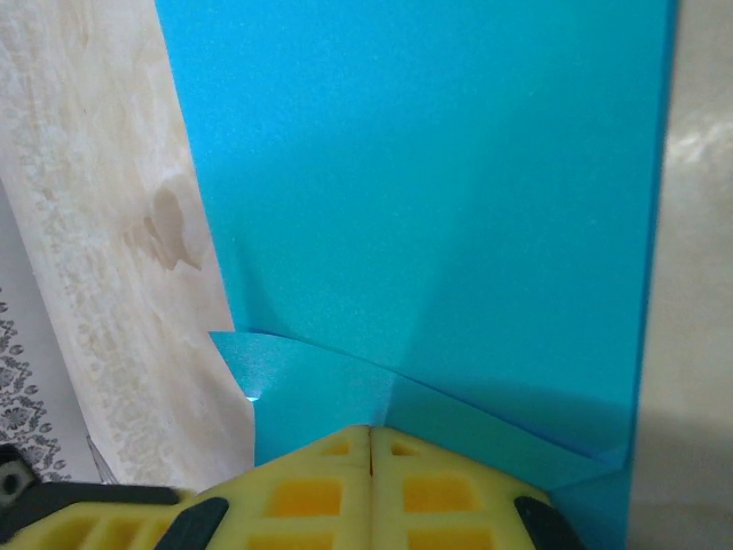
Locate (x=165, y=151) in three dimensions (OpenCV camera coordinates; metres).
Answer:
(-0.061, -0.039, 0.135)

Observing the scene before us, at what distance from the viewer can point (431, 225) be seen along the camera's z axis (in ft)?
0.221

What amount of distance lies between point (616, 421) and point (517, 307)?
1.8 centimetres

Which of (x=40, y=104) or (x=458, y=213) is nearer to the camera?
(x=458, y=213)

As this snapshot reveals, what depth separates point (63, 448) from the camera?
626mm

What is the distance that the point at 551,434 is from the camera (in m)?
0.062

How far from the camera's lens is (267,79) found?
0.281 ft

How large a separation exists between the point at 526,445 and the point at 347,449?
3.1 cm

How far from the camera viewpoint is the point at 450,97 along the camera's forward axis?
5.9cm

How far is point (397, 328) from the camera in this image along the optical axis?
0.260 feet

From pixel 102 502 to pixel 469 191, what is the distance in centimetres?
11.7

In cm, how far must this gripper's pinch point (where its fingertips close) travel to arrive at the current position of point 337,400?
1.3

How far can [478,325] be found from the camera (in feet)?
0.217

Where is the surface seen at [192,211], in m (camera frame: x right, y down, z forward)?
(-0.051, -0.020, 0.132)

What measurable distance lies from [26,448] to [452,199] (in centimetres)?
75.0

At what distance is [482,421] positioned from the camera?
2.80 inches

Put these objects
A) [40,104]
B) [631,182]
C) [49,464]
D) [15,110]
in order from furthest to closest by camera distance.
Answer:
1. [49,464]
2. [15,110]
3. [40,104]
4. [631,182]

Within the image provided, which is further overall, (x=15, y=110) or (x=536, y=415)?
(x=15, y=110)

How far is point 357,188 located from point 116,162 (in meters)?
0.141

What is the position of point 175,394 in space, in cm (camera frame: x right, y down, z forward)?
(-8.8, 5.3, 20.8)

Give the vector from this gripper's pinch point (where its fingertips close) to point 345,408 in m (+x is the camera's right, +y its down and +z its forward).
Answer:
(-0.005, -0.007, 0.006)

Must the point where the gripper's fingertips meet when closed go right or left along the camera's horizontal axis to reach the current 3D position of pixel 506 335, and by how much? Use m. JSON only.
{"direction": "right", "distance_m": 0.019}

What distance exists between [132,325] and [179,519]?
20.0cm

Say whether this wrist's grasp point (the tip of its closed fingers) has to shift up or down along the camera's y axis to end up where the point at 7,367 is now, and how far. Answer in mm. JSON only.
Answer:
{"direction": "down", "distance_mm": 78}

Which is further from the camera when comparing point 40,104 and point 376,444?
point 40,104

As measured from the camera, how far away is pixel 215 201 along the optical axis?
0.116m

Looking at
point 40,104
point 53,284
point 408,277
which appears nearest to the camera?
point 408,277
